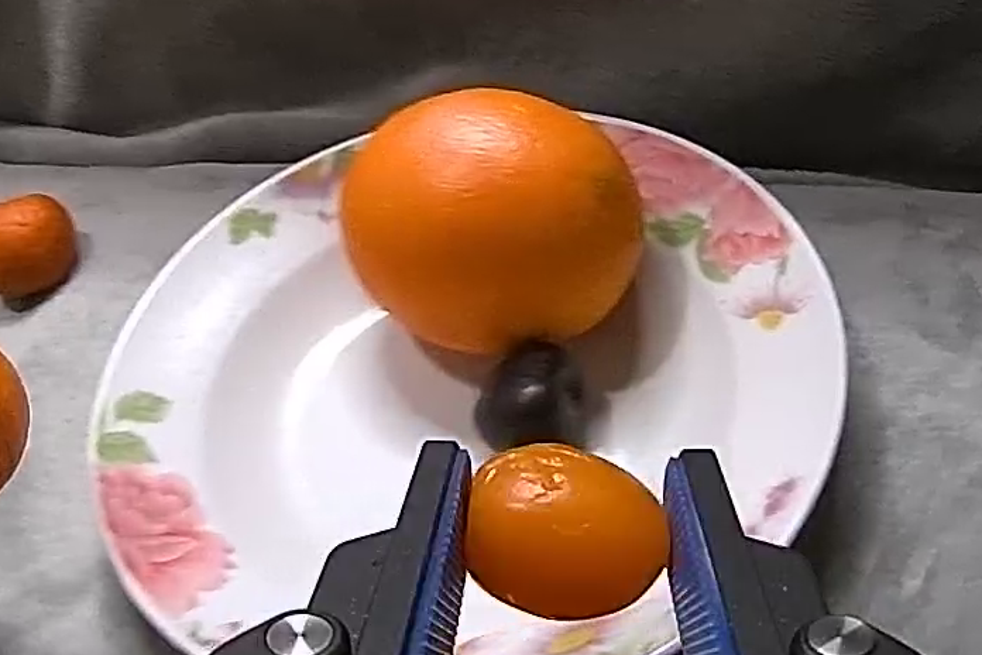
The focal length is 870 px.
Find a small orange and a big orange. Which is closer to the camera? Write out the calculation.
Small orange: at (563, 535), depth ~ 10.5 cm
Big orange: at (493, 223), depth ~ 18.6 cm
Comparison: 10.5 < 18.6
Answer: small orange
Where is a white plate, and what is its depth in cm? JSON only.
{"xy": [265, 415], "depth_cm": 21.3}
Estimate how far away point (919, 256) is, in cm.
23.1
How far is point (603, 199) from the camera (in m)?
0.193
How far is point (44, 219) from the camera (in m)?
0.265
